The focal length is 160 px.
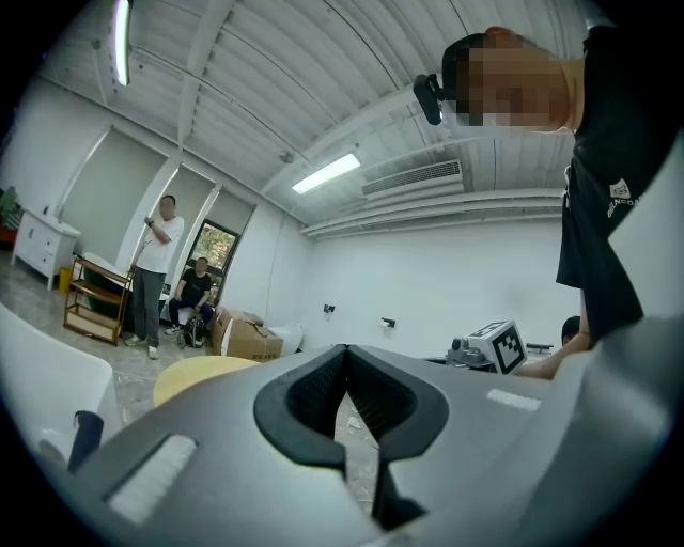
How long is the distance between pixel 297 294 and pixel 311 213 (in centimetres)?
185.0

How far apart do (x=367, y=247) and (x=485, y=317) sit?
207.7cm

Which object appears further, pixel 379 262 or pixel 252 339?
pixel 379 262

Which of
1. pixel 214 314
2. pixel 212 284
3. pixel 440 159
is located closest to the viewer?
pixel 440 159

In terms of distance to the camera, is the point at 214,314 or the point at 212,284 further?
the point at 212,284

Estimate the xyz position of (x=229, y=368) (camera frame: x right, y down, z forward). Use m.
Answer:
(-0.511, 0.440, 0.561)

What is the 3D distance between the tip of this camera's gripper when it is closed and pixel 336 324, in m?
2.730

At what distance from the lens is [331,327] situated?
272.1 cm

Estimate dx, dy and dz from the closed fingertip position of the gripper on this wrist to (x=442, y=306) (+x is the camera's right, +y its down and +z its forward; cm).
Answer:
(121.9, 40.2, 168.2)

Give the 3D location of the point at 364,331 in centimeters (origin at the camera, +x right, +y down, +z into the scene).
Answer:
(31.4, 93.8, 231.9)

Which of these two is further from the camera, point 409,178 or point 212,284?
point 212,284

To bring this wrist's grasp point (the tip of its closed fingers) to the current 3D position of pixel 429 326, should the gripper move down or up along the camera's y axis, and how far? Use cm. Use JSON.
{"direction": "down", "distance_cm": 65.6}

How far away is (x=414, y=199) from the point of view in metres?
1.960

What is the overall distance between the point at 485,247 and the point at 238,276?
392.9 cm

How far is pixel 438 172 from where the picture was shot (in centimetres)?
146.7

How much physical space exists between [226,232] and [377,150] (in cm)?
291.7

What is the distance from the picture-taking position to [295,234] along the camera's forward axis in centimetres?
357.6

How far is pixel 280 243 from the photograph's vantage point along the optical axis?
330.9cm

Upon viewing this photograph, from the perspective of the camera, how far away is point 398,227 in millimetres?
2527

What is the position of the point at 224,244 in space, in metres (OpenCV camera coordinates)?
(-2.261, -0.484, 2.636)

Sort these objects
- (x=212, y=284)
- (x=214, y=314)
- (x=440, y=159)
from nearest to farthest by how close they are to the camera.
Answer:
(x=440, y=159)
(x=214, y=314)
(x=212, y=284)

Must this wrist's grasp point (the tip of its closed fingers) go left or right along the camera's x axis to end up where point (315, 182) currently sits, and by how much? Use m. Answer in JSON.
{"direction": "left", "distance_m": 0.389}

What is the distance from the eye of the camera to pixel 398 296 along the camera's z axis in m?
2.206

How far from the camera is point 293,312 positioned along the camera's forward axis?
343.4 cm

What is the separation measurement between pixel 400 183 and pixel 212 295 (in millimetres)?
3557

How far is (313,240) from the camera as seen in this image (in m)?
3.930

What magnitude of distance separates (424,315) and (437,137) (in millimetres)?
2075
